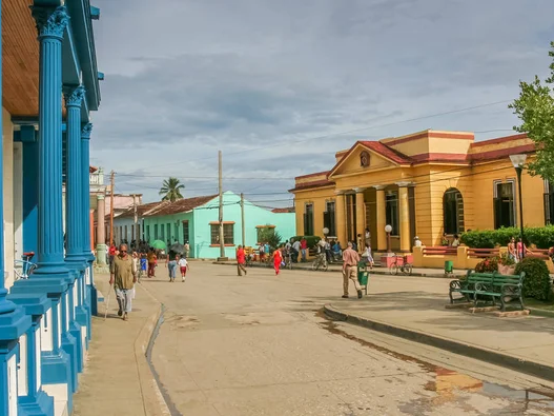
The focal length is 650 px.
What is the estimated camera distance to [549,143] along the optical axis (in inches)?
516

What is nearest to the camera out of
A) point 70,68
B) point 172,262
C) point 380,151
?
point 70,68

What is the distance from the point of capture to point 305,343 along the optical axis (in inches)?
448

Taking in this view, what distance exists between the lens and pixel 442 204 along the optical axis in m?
35.0

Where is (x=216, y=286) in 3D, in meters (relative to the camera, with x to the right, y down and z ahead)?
(-2.33, 3.02, 24.87)

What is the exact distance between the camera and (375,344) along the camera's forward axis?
11198 mm

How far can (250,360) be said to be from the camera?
9973 millimetres

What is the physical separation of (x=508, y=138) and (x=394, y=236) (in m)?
9.49

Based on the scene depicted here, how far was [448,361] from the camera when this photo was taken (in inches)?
375

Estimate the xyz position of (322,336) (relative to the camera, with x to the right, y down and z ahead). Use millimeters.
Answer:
(850, 2413, 12244)

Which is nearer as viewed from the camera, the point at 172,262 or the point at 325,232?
the point at 172,262

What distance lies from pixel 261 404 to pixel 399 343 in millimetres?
4551

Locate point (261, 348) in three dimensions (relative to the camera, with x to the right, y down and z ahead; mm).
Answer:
(-269, 2386, 11091)

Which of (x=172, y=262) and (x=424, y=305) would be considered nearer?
(x=424, y=305)

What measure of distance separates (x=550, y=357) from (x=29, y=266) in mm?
11476

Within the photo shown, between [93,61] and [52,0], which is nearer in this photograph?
[52,0]

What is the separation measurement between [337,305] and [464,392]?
8.52 meters

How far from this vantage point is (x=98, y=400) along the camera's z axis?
24.0 ft

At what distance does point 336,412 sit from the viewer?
6921 millimetres

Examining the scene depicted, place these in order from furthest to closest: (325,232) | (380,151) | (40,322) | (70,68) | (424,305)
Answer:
(325,232), (380,151), (424,305), (70,68), (40,322)

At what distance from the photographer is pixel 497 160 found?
3274cm

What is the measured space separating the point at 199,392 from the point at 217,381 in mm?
546

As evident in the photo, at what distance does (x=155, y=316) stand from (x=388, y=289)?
904cm
